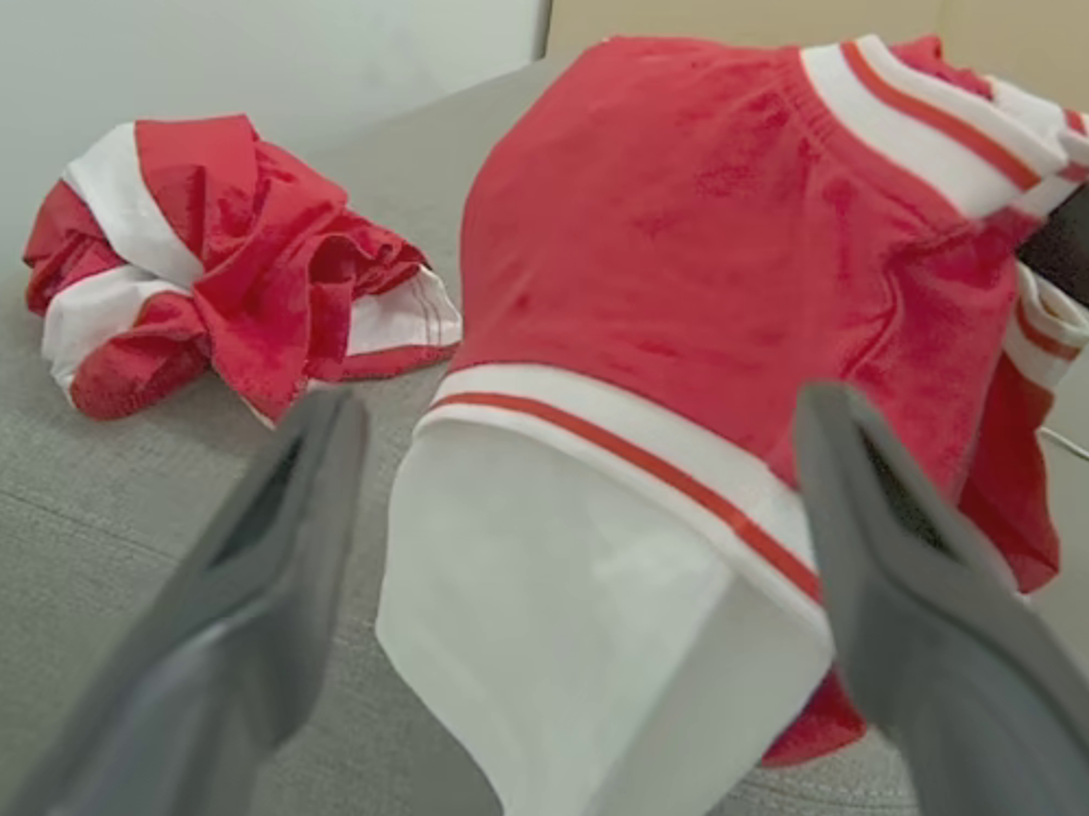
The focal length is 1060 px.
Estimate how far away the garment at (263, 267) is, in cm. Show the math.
Actual size: about 17.0 cm
Edge pixels: (30, 279), (422, 259)
Size in pixels = sqrt((422 - 30)^2 + (279 - 259)^2) = 393 px
Distance from the camera = focal length * actual size / size in pixels = 1060 * 17.0 / 393 = 45.9 cm
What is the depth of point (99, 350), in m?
0.420
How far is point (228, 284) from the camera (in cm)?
43.5
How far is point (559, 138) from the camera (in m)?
0.256
